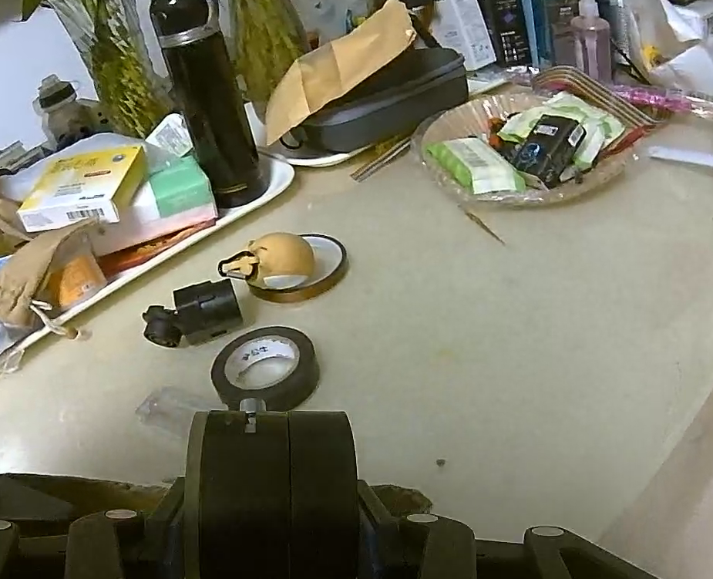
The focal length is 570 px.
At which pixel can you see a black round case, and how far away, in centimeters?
(272, 513), 9.8 centimeters

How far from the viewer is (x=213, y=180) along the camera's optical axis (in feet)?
1.947

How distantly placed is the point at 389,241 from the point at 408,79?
0.220m

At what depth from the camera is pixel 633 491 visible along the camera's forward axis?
28.2cm

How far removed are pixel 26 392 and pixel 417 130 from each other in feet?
1.613

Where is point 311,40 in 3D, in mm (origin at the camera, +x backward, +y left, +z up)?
(-814, 56, 376)

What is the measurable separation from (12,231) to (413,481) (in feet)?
1.596

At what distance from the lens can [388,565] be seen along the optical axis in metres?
0.086

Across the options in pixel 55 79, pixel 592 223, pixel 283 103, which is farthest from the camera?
pixel 55 79

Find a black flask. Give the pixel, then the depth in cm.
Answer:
[206,97], 54.5 cm

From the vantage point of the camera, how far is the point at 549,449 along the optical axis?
0.316 meters

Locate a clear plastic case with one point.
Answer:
[168, 409]

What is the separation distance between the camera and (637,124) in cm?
56.2

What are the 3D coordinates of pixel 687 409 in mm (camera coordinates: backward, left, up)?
(-318, -213, -68)

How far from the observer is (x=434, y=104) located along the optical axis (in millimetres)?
638

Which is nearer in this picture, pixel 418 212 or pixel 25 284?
pixel 25 284

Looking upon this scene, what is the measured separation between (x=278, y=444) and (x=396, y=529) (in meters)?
0.030

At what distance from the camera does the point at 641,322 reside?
1.254 ft

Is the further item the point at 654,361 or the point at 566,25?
the point at 566,25

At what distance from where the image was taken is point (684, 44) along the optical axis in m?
0.565
